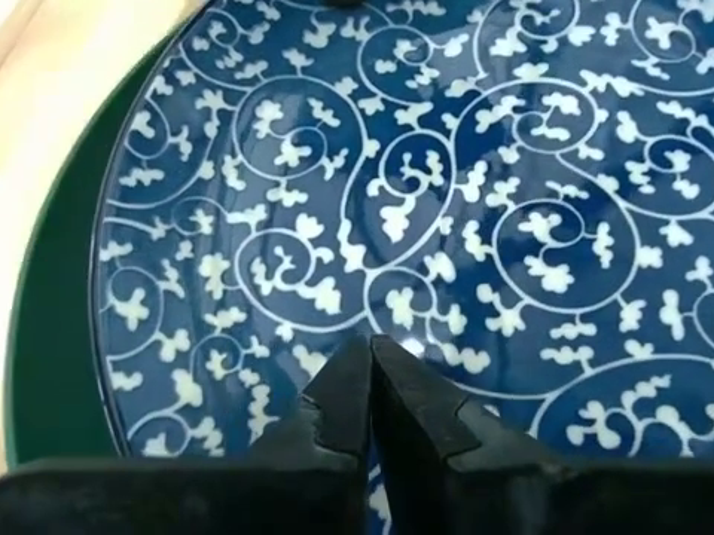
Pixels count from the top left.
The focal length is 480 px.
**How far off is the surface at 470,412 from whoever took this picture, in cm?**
7

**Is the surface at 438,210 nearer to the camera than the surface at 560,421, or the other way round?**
surface at 560,421

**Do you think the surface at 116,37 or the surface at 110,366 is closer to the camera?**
surface at 110,366

